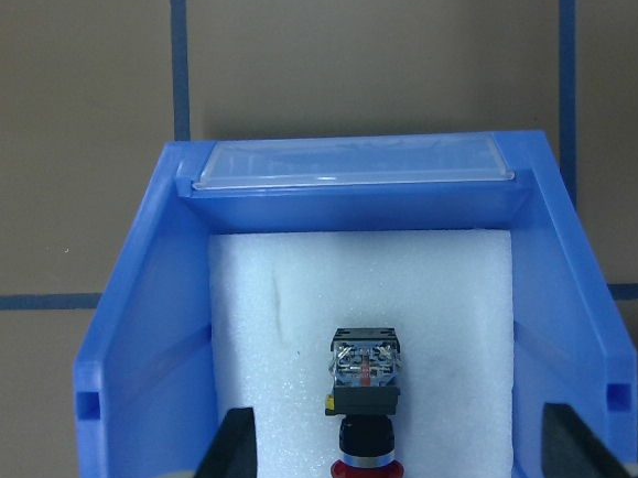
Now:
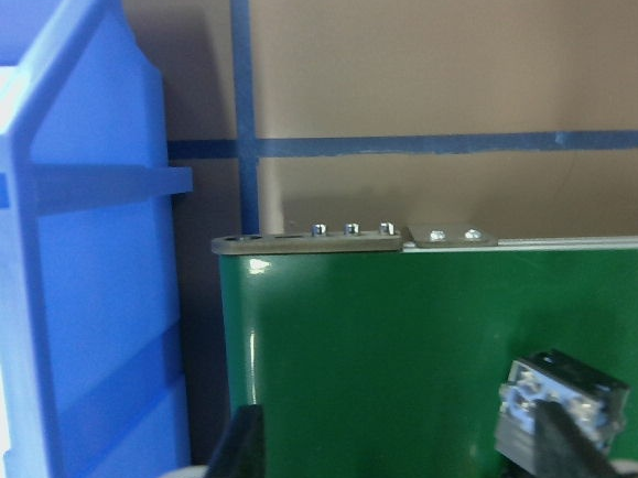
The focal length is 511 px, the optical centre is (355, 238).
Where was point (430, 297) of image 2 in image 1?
out of view
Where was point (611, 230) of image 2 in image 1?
out of view
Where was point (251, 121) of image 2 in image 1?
hidden
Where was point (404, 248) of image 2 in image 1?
out of view
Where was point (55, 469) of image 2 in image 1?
out of view
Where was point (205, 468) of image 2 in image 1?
on the gripper
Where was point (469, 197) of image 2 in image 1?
out of view
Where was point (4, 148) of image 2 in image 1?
[635, 363]
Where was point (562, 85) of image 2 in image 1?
out of view
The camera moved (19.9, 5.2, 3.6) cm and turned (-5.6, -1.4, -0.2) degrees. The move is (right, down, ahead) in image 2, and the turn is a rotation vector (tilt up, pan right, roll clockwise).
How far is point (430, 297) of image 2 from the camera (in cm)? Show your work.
Match in image 1: out of view, so can't triangulate
Estimated depth ≈ 21.0 cm
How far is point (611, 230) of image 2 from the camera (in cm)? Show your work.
Match in image 1: out of view, so can't triangulate
Estimated depth ≈ 27.3 cm
